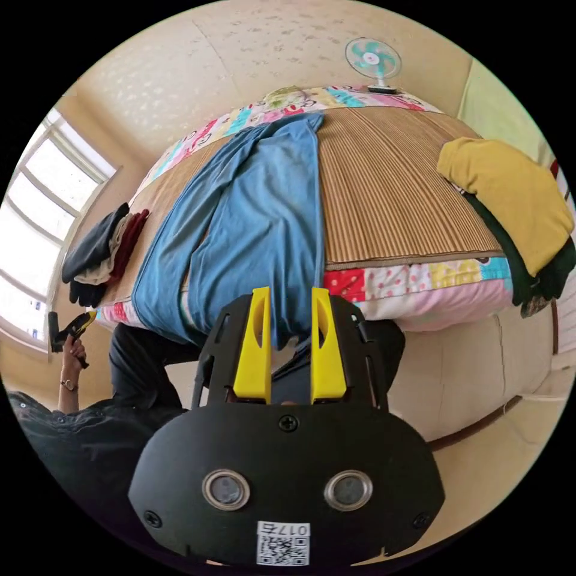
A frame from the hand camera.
1. Is point (365, 306) nearer to the camera than point (150, 372), or the other way round?
point (365, 306)
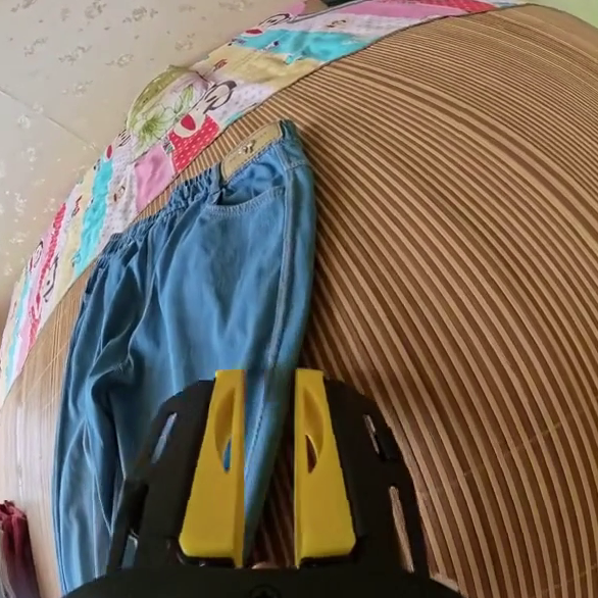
2. Is point (20, 354) nearer to the camera than point (240, 170), or the other way round?
point (240, 170)
